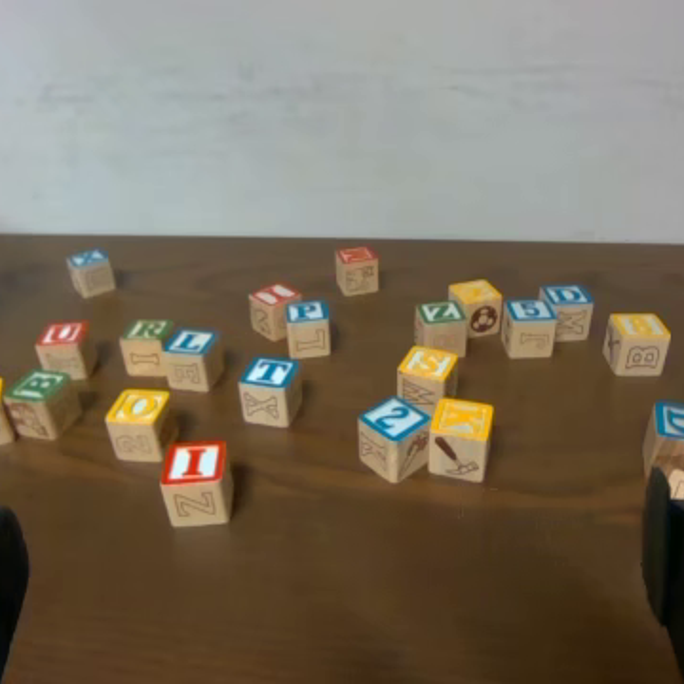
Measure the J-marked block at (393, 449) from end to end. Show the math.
Actual span ≈ 4.5 cm
Edge pixels: (393, 398), (393, 481)
Span in pixels = 481 - 398 = 83 px
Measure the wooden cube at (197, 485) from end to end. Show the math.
Actual span ≈ 4.1 cm
Edge pixels: (195, 442), (199, 526)
Span in pixels = √((199 - 195)² + (526 - 442)²) = 84 px
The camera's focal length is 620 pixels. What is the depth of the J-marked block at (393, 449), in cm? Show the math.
Depth = focal length · actual span / span in pixels = 620 · 4.5 / 83 = 33.6 cm
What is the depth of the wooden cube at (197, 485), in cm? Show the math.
Depth = focal length · actual span / span in pixels = 620 · 4.1 / 84 = 30.3 cm
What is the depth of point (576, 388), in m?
0.39
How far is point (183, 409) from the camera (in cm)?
39.6
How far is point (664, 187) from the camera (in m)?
0.55
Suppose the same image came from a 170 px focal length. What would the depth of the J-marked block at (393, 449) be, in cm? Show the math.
Depth = focal length · actual span / span in pixels = 170 · 4.5 / 83 = 9.2 cm
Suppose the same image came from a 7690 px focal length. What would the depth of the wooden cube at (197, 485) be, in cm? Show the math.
Depth = focal length · actual span / span in pixels = 7690 · 4.1 / 84 = 375.3 cm
